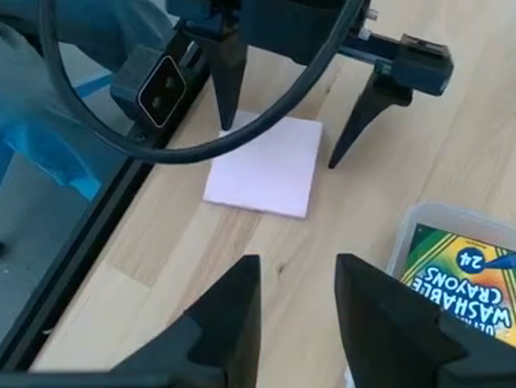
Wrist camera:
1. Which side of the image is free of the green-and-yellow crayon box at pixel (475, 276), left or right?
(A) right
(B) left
B
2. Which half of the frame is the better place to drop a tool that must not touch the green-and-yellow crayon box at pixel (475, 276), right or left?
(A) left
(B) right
A
